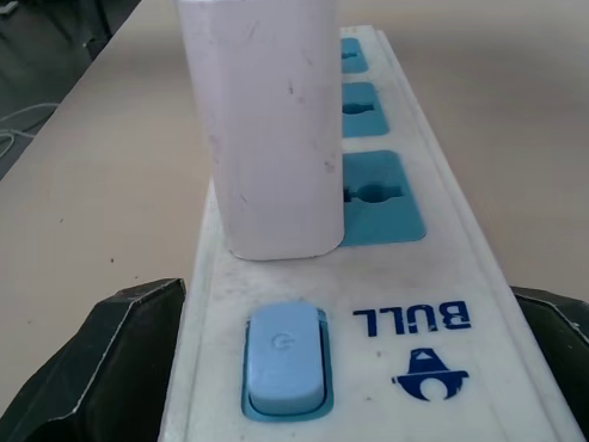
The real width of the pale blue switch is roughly 1.1 cm.
